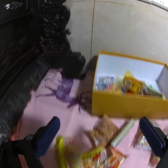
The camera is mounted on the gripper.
Is the brown packet at pixel (105, 130) more distant from the camera than 40 centimeters? True or false?
Answer:
False.
From this vantage point, how far off is the yellow box at pixel (131, 105)? Answer in a sentence.
Answer:
It's roughly 22.2 centimeters from the lens.
From where this photo was taken, how far away is the pink cloth at pixel (48, 115)? Answer in a sentence.
Answer:
It's 30.1 centimeters away.
